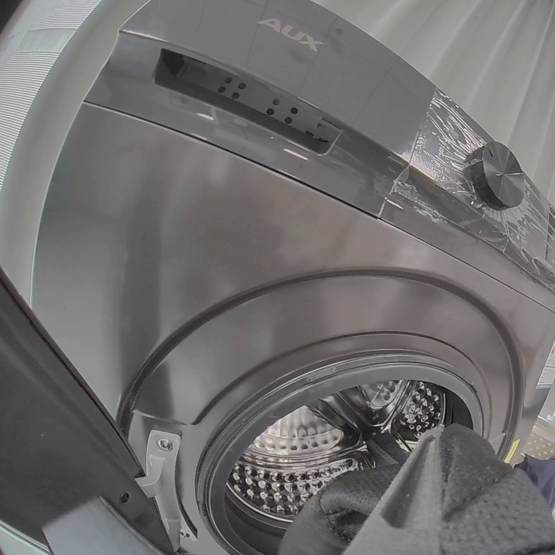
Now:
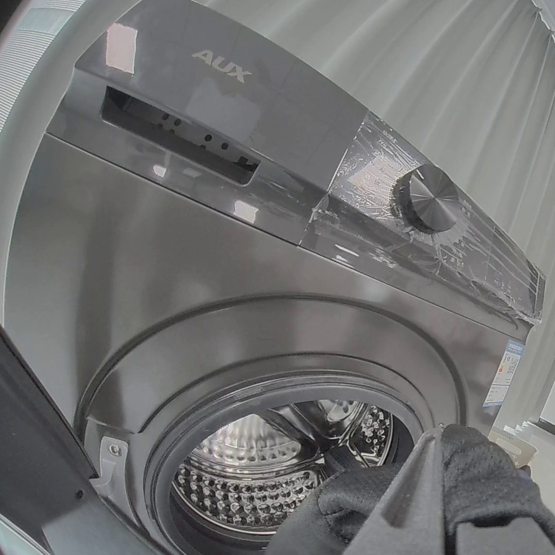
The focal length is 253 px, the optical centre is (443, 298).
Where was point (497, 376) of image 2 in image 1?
[549, 358]
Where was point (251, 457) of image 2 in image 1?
[292, 446]
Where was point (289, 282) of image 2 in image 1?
[368, 257]
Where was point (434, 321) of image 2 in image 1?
[499, 299]
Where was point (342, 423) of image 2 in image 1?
[385, 410]
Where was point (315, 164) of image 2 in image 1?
[394, 136]
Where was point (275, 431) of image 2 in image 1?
[317, 418]
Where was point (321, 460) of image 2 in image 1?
[364, 447]
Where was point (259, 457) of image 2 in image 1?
[301, 445]
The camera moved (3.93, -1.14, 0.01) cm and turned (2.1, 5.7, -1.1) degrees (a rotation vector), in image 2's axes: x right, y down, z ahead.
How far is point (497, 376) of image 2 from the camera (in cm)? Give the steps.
Match in image 1: (549, 358)
Lens distortion: too large to triangulate
Depth by eye ≈ 36.7 cm
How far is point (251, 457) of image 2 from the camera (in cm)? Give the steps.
Match in image 1: (292, 446)
Lens distortion: too large to triangulate
Depth by eye ≈ 38.5 cm
